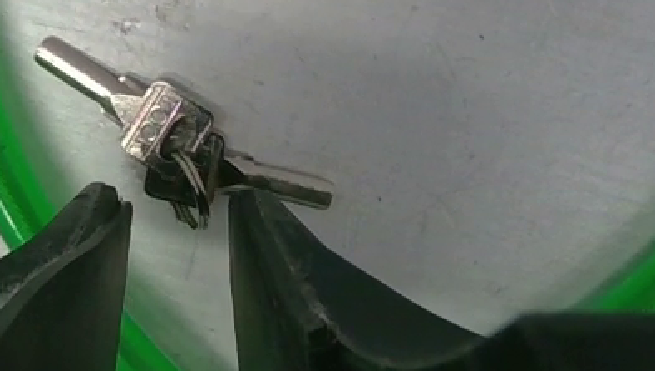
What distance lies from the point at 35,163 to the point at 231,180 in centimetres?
4.4

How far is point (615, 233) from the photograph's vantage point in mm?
168

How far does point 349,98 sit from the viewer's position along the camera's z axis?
6.01 inches

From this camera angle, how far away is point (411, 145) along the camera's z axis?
6.21 inches

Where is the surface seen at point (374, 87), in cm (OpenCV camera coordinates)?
(0.9, -2.0, 15.2)

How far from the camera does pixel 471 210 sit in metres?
0.165

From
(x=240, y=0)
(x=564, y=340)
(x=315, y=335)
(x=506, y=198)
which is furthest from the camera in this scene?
(x=506, y=198)

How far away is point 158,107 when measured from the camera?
14.9cm

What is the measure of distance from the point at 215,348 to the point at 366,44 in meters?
0.084

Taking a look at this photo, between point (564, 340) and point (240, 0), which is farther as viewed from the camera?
point (240, 0)

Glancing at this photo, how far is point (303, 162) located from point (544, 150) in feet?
0.161

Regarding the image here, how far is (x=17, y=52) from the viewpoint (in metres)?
0.146

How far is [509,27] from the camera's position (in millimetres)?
147

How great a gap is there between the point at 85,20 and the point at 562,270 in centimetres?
11.6

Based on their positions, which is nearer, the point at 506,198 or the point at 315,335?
the point at 315,335

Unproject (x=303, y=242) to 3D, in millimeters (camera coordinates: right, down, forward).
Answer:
(-4, 8, 110)

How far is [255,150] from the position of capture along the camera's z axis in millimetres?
157

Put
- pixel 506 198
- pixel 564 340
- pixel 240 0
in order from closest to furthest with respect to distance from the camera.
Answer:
pixel 564 340, pixel 240 0, pixel 506 198

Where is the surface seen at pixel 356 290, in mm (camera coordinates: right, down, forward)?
(3, 13, 92)

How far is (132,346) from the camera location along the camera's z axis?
0.165 m

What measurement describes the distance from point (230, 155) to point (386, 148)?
33 mm

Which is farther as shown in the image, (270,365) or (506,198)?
(506,198)
